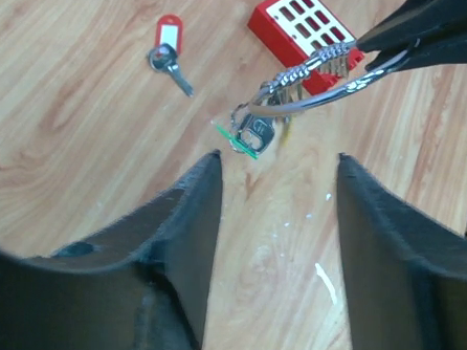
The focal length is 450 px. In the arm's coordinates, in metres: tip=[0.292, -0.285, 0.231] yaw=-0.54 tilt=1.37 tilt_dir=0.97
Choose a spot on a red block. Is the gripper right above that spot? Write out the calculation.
Red block: pixel (295, 24)
Spot straight below the gripper: (195, 262)
Gap right in the image ~ 0.068 m
Gap up in the image ~ 0.210 m
Image right, in the arm's axes = (cos(yaw), sin(yaw)) = (cos(-0.54), sin(-0.54)) = (0.858, -0.514)
Image up, in the arm's axes = (-sin(yaw), cos(yaw)) = (0.514, 0.858)
Move = gap right * image right + gap up * image up = 0.068 * (0.858, -0.514) + 0.210 * (0.514, 0.858) = (0.166, 0.145) m
New position = tip + move = (0.292, -0.285) + (0.166, 0.145) = (0.458, -0.140) m
Length of the move = sqrt(0.166**2 + 0.145**2) = 0.220 m
Lined up (within 0.02 m)? 0.220 >= 0.02, so no
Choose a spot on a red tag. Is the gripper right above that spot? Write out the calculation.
Red tag: pixel (169, 35)
Spot straight below the gripper: (195, 262)
Gap right in the image ~ -0.044 m
Gap up in the image ~ 0.192 m
Image right, in the arm's axes = (cos(yaw), sin(yaw)) = (cos(-0.54), sin(-0.54)) = (0.858, -0.514)
Image up, in the arm's axes = (-sin(yaw), cos(yaw)) = (0.514, 0.858)
Move = gap right * image right + gap up * image up = -0.044 * (0.858, -0.514) + 0.192 * (0.514, 0.858) = (0.061, 0.187) m
New position = tip + move = (0.292, -0.285) + (0.061, 0.187) = (0.353, -0.098) m
Length of the move = sqrt(0.061**2 + 0.187**2) = 0.197 m
Lined up (within 0.02 m)? 0.197 >= 0.02, so no
